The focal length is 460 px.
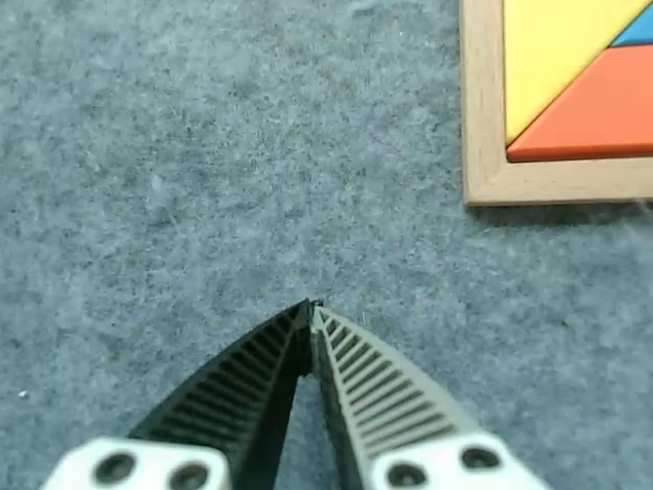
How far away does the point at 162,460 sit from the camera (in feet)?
0.24

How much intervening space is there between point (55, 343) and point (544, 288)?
14.3cm

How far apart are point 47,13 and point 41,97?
0.03m

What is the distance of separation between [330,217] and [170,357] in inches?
2.46

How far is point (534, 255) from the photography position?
126 millimetres

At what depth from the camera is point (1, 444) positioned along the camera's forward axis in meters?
0.14

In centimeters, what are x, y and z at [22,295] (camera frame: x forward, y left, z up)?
(14.4, 9.4, -1.6)

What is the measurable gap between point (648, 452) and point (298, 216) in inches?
4.40

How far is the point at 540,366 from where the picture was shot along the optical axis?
0.12 meters

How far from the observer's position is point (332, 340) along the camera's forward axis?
111mm

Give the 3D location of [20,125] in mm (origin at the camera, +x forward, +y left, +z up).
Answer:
(147, 97, 38)

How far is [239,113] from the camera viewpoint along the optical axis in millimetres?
138

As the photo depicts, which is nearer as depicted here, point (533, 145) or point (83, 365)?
point (533, 145)

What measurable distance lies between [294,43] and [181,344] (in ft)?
0.31

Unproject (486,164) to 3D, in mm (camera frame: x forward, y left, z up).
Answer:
(121, -42, 21)

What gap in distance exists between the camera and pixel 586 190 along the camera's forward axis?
119 mm

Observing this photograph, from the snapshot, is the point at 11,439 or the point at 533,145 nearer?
the point at 533,145

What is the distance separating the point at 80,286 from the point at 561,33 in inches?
5.98

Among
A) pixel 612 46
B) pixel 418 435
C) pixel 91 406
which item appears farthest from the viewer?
pixel 91 406

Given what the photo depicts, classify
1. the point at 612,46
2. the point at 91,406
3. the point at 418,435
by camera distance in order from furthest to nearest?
the point at 91,406 > the point at 612,46 > the point at 418,435

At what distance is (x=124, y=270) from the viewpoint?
0.14m

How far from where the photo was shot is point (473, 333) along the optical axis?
12.7 cm
